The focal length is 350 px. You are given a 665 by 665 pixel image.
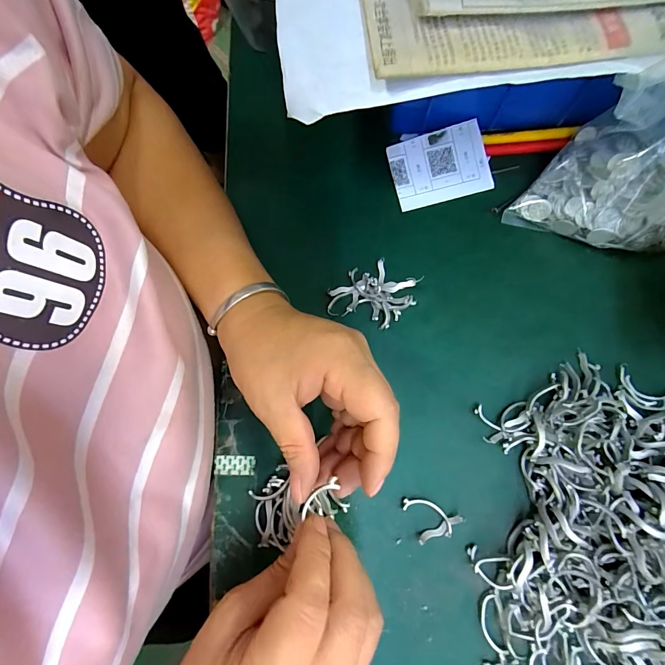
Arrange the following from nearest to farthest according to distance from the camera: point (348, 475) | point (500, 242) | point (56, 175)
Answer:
point (56, 175), point (348, 475), point (500, 242)

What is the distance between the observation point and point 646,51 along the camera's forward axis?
0.637 feet

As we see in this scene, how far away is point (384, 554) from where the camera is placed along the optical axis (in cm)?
23.2

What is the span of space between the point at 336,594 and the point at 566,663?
17.4cm

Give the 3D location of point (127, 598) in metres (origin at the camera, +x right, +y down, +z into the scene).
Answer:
(-0.095, 0.123, 0.163)

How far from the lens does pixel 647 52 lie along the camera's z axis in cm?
19.4

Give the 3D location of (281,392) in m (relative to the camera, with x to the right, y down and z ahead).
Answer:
(-0.026, 0.030, 0.178)

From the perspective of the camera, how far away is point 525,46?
19.5 centimetres

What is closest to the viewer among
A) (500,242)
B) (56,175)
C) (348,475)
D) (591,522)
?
(56,175)

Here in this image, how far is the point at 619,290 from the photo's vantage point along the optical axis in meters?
0.269

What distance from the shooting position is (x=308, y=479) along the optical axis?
18.0cm

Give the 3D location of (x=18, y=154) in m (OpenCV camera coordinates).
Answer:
(-0.118, -0.067, 0.132)

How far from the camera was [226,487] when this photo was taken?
24.1cm

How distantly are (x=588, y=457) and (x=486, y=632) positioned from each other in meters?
0.127

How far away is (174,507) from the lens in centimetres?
19.3

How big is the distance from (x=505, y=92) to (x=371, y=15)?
4.54 inches

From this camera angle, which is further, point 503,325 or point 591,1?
point 503,325

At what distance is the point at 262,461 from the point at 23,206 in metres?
0.189

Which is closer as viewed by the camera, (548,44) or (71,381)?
(71,381)

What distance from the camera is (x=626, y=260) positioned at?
27.1 centimetres

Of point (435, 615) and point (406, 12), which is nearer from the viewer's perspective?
point (406, 12)

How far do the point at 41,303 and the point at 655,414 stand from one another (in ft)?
1.164

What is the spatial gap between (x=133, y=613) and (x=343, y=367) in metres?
0.154
